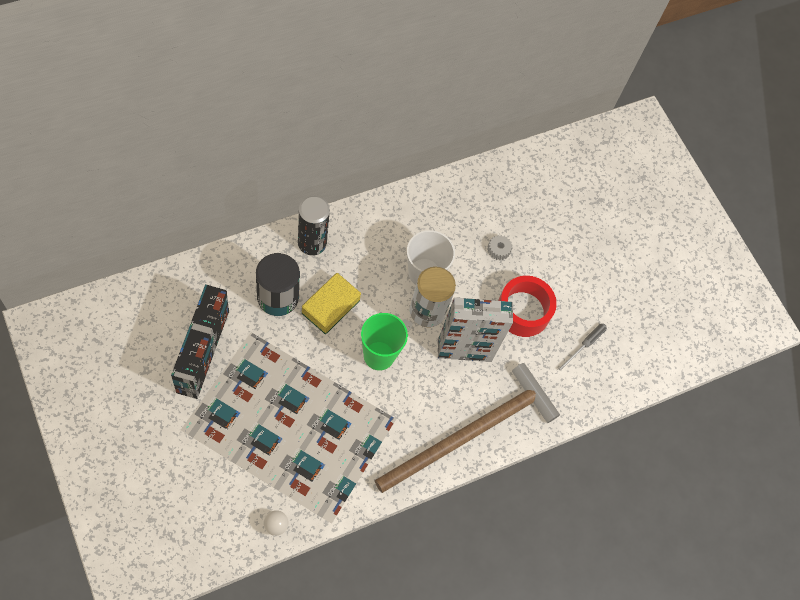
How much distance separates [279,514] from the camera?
162.6cm

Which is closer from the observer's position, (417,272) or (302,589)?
(417,272)

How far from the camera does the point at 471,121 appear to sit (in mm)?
2049

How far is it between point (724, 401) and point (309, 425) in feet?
4.13

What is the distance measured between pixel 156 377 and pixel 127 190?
324 millimetres

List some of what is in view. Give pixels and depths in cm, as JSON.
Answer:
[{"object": "ball", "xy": [276, 523], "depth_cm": 161.7}]

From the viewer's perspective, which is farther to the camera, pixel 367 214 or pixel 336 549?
pixel 336 549

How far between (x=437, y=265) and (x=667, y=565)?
39.39 inches

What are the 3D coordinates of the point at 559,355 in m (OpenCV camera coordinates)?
(0.286, 0.100, 1.829)

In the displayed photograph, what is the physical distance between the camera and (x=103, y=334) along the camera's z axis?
1.75m

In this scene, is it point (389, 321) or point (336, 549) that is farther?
point (336, 549)

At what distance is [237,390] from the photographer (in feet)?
5.71

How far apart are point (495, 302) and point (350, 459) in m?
0.36

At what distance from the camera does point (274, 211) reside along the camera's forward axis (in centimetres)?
203.9

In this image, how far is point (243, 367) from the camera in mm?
1756

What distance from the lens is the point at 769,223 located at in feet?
9.07

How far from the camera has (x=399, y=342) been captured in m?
1.75

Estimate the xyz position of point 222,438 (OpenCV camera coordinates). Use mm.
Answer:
(-297, 231, 1703)
